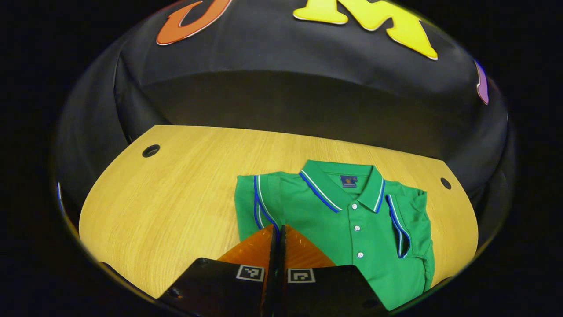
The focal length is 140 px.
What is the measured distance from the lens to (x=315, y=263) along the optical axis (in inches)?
2.59

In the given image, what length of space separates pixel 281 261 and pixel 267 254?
0.039 ft

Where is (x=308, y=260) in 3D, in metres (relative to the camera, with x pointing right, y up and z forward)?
(0.019, -0.075, 0.070)

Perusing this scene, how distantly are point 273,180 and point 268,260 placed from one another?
0.490 feet

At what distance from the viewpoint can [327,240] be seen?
0.149 metres

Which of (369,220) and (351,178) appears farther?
(351,178)

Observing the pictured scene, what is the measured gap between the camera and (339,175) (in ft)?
0.809

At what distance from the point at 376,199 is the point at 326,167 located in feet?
0.388

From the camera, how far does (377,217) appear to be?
6.73 inches

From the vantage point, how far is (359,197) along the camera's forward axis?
0.648ft

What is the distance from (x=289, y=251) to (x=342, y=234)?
111 millimetres

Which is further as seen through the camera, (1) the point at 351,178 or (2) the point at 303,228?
(1) the point at 351,178

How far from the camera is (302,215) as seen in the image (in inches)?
7.02

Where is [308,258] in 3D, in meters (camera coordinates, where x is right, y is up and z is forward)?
(0.020, -0.076, 0.073)

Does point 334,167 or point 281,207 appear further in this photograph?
point 334,167

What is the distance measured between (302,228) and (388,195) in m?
0.178

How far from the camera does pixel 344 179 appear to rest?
9.39 inches

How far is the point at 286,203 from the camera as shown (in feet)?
0.631

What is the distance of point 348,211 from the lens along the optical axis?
182 millimetres

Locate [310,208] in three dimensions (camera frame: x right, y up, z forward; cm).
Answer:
(4.3, -7.7, 18.7)
